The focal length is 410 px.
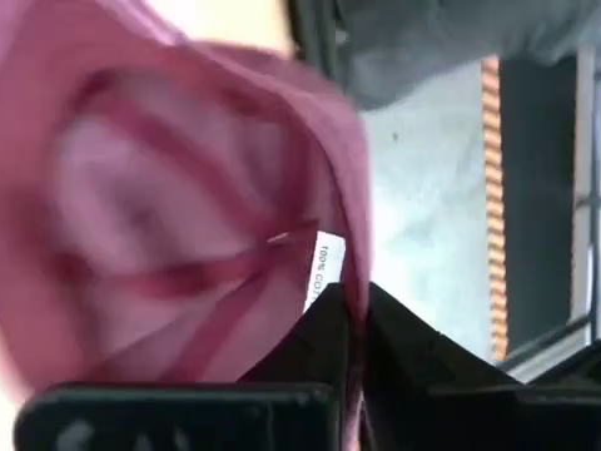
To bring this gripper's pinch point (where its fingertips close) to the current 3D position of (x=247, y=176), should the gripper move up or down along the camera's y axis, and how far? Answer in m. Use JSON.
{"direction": "up", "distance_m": 0.047}

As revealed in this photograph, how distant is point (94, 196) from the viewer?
20.0 cm

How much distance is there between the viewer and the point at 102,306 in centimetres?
20.7

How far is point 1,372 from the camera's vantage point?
19.1cm

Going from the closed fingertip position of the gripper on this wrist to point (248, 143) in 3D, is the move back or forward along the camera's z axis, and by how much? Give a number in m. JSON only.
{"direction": "forward", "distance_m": 0.103}

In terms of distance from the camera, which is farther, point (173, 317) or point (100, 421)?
point (173, 317)

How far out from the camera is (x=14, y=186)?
18.4 centimetres

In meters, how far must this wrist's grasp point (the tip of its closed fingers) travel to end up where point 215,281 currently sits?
0.127

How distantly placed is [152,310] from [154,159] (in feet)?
0.260

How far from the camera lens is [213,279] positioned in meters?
0.223

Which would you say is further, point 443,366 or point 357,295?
point 357,295

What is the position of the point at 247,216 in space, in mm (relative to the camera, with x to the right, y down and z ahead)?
(-29, -5, 222)

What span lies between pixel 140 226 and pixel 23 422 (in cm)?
18.7

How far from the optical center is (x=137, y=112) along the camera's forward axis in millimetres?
199

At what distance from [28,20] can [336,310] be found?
0.606 feet

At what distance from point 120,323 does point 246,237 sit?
0.261 feet

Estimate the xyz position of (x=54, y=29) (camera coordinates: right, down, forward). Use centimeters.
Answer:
(-10.8, -8.6, 17.7)

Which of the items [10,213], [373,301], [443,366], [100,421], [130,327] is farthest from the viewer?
[130,327]

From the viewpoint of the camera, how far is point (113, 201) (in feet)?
0.669

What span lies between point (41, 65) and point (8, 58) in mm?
12

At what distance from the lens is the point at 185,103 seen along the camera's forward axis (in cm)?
20.4

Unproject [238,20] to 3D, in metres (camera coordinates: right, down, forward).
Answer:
(-0.033, -0.109, 0.216)

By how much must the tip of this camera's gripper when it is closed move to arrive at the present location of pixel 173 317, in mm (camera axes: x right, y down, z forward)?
(-78, 29, 108)

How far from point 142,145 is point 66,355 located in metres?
0.112

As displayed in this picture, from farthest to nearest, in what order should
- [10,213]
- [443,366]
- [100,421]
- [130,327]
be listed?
[130,327] > [10,213] > [443,366] > [100,421]

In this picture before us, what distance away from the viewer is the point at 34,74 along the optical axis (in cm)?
17.8

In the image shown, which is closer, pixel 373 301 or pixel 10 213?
pixel 373 301
